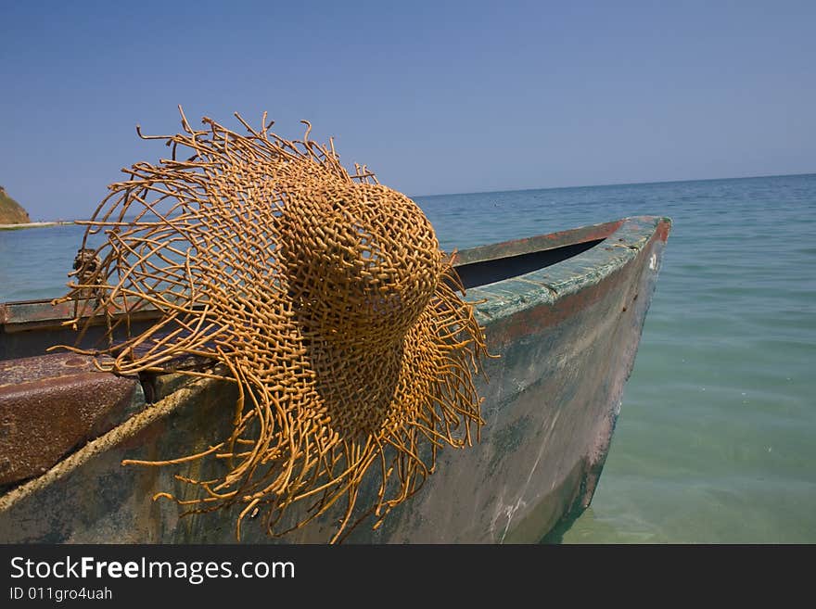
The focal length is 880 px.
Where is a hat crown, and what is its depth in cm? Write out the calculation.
Location: (358, 262)
Edge pixels: (313, 188), (402, 336)
Apparent size = √((402 - 313)² + (336 - 188)²) = 173 px
Physical size ≈ 17.2 cm
Distance = focal length · physical size / apparent size = 880 · 17.2 / 173 = 87.5 cm
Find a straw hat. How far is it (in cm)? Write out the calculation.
Location: (294, 317)
Edge pixels: (164, 139), (424, 476)
Apparent size = √((424 - 164)² + (476 - 139)²) = 426 px
Physical size ≈ 42.7 cm
Distance = focal length · physical size / apparent size = 880 · 42.7 / 426 = 88.2 cm
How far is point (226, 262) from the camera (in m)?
0.868
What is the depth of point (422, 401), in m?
0.986
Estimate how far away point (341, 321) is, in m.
0.871
